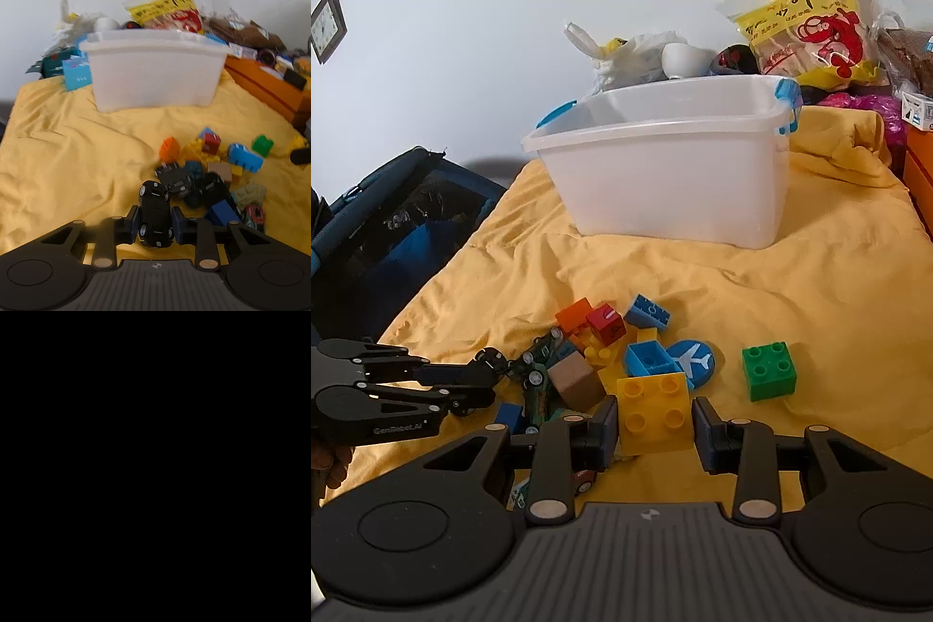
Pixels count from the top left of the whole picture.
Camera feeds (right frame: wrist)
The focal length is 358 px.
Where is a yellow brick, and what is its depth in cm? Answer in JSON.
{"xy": [654, 414], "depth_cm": 13.2}
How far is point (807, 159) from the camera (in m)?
0.403
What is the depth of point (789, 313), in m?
0.268
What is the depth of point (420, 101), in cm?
82.3
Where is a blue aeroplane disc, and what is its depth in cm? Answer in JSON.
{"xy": [695, 361], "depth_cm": 25.4}
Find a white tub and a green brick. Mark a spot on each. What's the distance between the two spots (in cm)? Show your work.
White tub: at (673, 162), depth ~ 29.3 cm
Green brick: at (768, 370), depth ~ 22.2 cm
Difference in the image plane ~ 18.1 cm
Depth difference = 29.3 - 22.2 = 7.1 cm
Total distance = sqrt(difference in the image plane**2 + depth difference**2) = sqrt(18.1**2 + 7.1**2) = 19.4 cm
